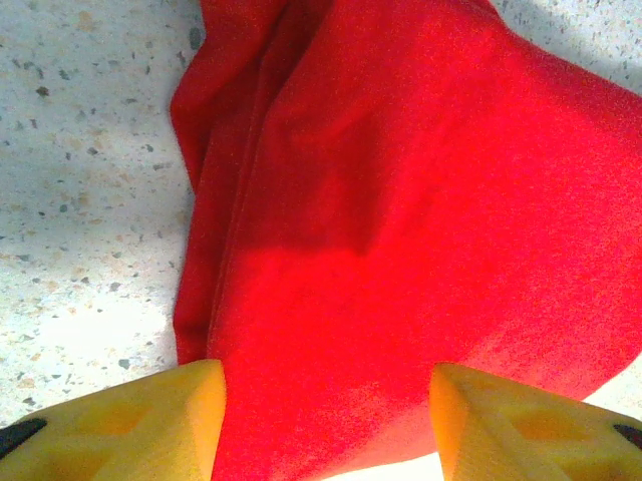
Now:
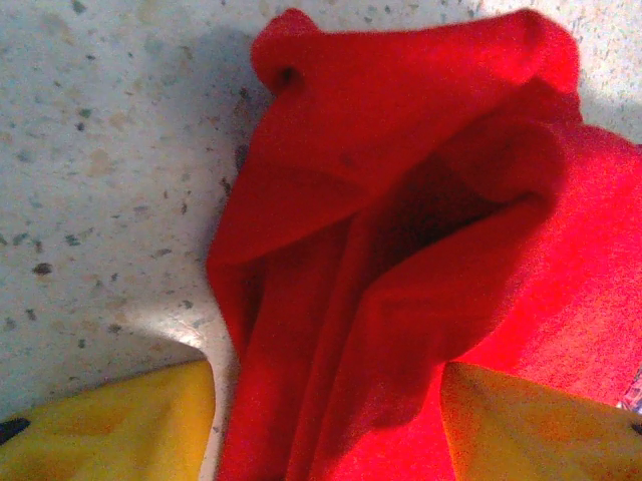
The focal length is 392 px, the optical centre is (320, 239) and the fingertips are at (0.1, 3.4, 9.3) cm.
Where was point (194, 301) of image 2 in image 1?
[154, 147]
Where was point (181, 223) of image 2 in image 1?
[145, 81]
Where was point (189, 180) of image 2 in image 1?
[151, 48]
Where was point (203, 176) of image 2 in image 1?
[163, 47]
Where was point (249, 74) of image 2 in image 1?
out of view
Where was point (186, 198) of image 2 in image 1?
[149, 62]
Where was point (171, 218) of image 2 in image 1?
[137, 75]
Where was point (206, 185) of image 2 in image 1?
[165, 55]
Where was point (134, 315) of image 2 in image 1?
[107, 145]
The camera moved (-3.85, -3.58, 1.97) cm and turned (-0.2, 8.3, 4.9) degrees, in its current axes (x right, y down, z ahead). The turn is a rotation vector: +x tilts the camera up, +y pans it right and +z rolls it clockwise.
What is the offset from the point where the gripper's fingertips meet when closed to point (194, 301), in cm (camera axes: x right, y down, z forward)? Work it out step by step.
In image 1: (154, 147)
Lens distortion: small
Corrected for the turn = (154, 147) rotated by (0.2, -8.3, -4.9) degrees = (74, 156)
Shift in y = 156 - 301 = -145 px
Pixels from centre = 156 - 239 = -83 px
Depth = (focal length · move down - pixels from centre · move ahead) / shift = (392 · (-3.58) - (-83) · 1.97) / (-145) = (-1403.36 - (-163.51)) / (-145) = -1239.85 / (-145) = 8.6 cm
Right of the camera = (x - centre x) · depth / focal length = (194 - 320) · 8.6 / 392 = -2.8 cm
Down from the camera = (y - centre y) · depth / focal length = (301 - 239) · 8.6 / 392 = 1.4 cm
Offset = (right, down, depth) - fingertips = (-2.8, 1.4, 8.6) - (0.1, 3.4, 9.3) = (-2.9, -2.0, -0.7) cm
Would closing now pinch that exact spot? no
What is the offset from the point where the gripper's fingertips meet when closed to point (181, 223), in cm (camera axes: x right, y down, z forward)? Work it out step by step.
In image 1: (145, 81)
Lens distortion: small
Corrected for the turn = (145, 81) rotated by (0.2, -8.3, -4.9) degrees = (57, 86)
Shift in y = 86 - 223 = -137 px
Pixels from centre = 86 - 239 = -153 px
Depth = (focal length · move down - pixels from centre · move ahead) / shift = (392 · (-3.58) - (-153) · 1.97) / (-137) = (-1403.36 - (-301.41)) / (-137) = -1101.95 / (-137) = 8.0 cm
Right of the camera = (x - centre x) · depth / focal length = (181 - 320) · 8.0 / 392 = -2.8 cm
Down from the camera = (y - centre y) · depth / focal length = (223 - 239) · 8.0 / 392 = -0.3 cm
Offset = (right, down, depth) - fingertips = (-2.8, -0.3, 8.0) - (0.1, 3.4, 9.3) = (-2.9, -3.7, -1.3) cm
Would closing now pinch that exact spot? no
